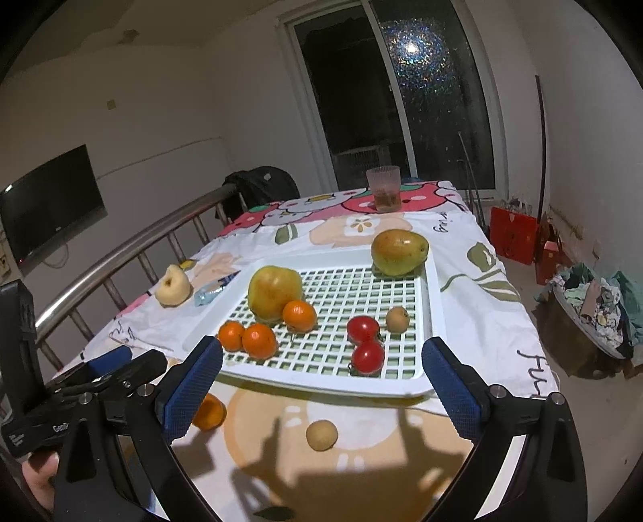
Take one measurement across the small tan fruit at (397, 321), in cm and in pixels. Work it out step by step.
Physical size ≈ 2.8 cm
Edges: (397, 306), (397, 334)
Size in pixels = 334 − 306 = 28 px
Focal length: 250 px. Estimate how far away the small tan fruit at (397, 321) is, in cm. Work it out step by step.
Depth = focal length × physical size ÷ size in pixels = 250 × 2.8 ÷ 28 = 25.0 cm
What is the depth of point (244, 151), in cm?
214.0
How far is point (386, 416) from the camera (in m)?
0.177
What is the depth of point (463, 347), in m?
0.210
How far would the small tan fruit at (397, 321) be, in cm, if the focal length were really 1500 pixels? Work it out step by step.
Depth = focal length × physical size ÷ size in pixels = 1500 × 2.8 ÷ 28 = 150.0 cm
